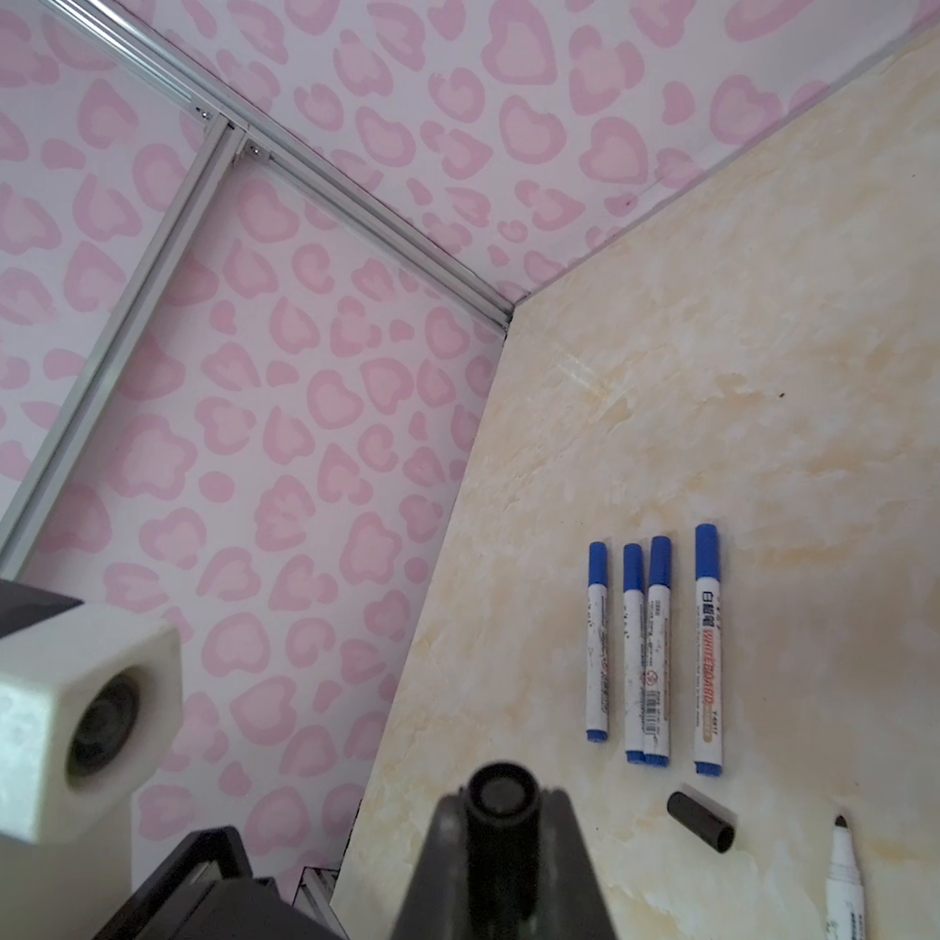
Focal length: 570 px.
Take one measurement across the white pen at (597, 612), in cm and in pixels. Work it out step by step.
Physical size ≈ 13.6 cm
Edges: (597, 542), (597, 742)
Apparent size = 742 - 542 = 200 px
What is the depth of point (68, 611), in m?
0.11
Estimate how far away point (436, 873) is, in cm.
7.5
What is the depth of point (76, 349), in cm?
58.4
